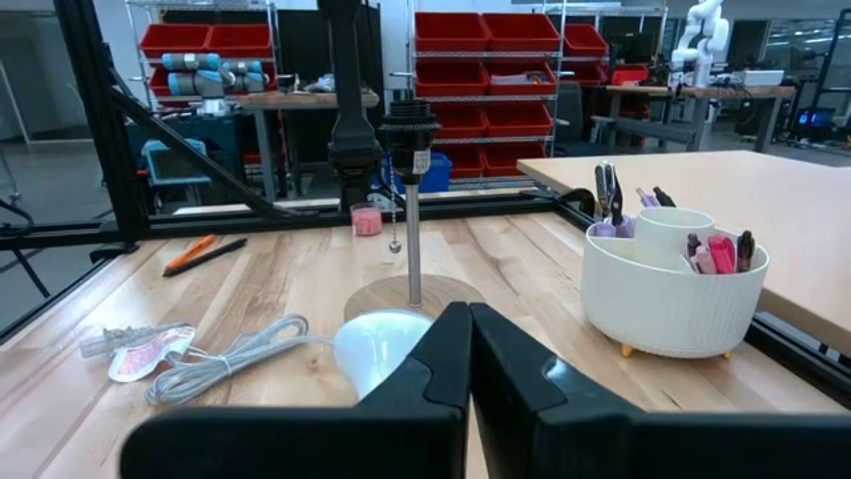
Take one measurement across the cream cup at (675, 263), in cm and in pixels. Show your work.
True size ≈ 13.8 cm
Edges: (665, 355), (682, 208)
Size in pixels = √((682 - 665)² + (355 - 208)²) = 148 px
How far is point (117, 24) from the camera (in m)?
3.750
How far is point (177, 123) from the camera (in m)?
2.222
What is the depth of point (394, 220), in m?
0.718
